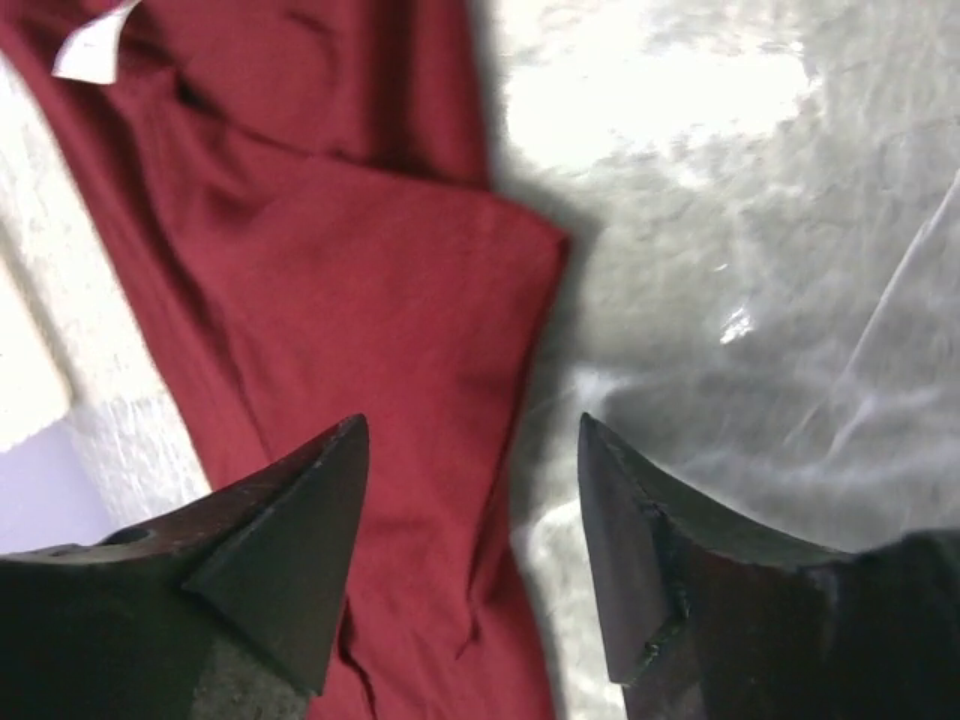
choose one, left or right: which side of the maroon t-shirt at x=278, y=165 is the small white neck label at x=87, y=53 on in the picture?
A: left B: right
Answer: A
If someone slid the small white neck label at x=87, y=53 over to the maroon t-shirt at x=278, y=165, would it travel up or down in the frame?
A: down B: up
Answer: A
